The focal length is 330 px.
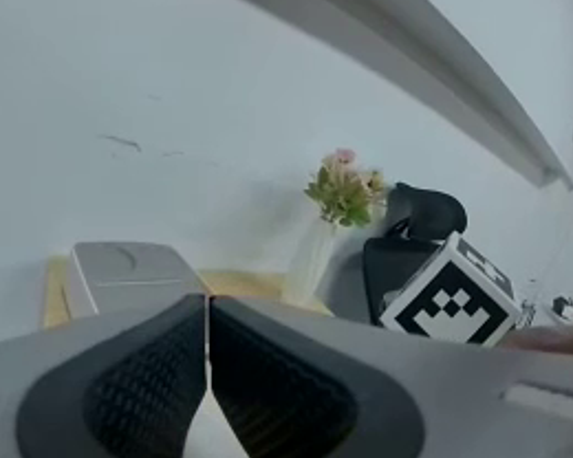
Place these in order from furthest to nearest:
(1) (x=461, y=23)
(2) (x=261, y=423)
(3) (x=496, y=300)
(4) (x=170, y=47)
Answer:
(1) (x=461, y=23), (4) (x=170, y=47), (3) (x=496, y=300), (2) (x=261, y=423)

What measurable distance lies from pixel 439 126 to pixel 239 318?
4.264 ft

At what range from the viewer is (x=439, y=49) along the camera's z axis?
38.00 inches

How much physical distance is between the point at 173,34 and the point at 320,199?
0.466 metres

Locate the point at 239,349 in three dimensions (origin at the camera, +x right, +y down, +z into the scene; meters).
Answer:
(-0.013, 0.036, 0.101)

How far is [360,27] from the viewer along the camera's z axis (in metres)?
0.794

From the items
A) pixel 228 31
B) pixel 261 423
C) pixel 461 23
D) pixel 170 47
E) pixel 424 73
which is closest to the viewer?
pixel 261 423

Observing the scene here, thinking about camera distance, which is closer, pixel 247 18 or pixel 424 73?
pixel 247 18

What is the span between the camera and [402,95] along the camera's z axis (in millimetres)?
996

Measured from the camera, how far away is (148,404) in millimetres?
84

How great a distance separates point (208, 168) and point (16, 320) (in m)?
0.542

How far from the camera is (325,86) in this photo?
794mm

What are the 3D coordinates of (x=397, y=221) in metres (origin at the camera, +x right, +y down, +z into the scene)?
(0.364, -0.017, 1.117)

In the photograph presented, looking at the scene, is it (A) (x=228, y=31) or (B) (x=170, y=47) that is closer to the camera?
(B) (x=170, y=47)

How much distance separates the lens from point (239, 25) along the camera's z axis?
597 mm

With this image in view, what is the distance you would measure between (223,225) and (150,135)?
28.1cm

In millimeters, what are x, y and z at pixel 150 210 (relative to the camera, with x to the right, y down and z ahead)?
(-278, -31, 656)

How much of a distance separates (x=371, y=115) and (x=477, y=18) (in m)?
0.452

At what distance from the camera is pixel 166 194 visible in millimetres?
661

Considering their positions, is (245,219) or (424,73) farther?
(424,73)

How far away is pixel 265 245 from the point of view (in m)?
0.880

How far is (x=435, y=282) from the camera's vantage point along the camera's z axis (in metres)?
0.218
